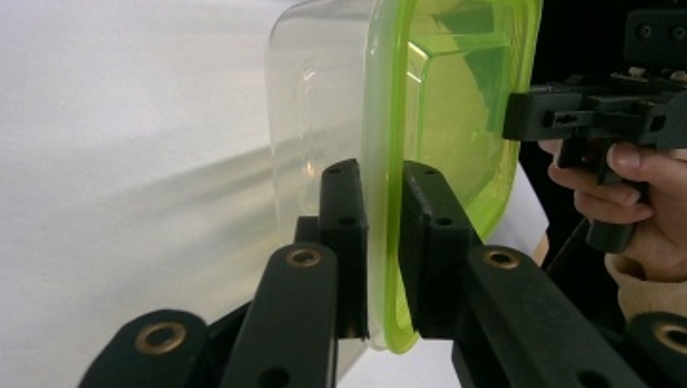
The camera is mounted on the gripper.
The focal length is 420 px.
Query: Give me the direct distance from the surface at (349, 331) to the surface at (102, 25).
Result: 15.4 centimeters
Query: Give me the direct distance from the surface at (682, 153) to the surface at (529, 230).
Result: 19.9 centimeters
Query: Give me the direct distance from the surface at (236, 301) to the surface at (85, 163).
Result: 7.0 centimeters
Query: Are the camera and the surface at (102, 25) separated by more than 34 centimeters?
Result: no
Query: How much more depth does the surface at (41, 360) have than the surface at (349, 331)?
Result: 2.2 centimeters
Query: Range to the surface at (85, 163)?
Result: 13.8 centimeters
Query: How far away from the viewer does the surface at (236, 301) sit?
Result: 15.7 centimeters
Query: please estimate depth for the surface at (682, 153)
Result: 22.3 centimeters
